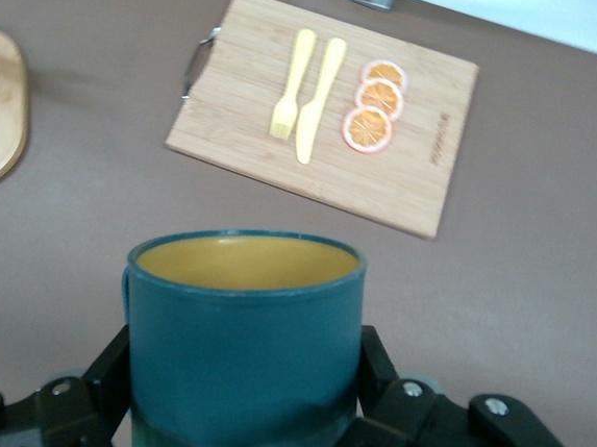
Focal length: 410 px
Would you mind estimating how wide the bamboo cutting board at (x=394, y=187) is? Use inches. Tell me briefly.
It measures about 12.7 in.

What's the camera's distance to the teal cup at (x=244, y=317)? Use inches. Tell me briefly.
Maybe 3.8 in.

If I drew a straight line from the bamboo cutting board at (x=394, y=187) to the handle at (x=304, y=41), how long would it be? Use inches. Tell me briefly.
They're about 8.4 in apart.

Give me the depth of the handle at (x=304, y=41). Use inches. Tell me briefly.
Around 19.9 in.

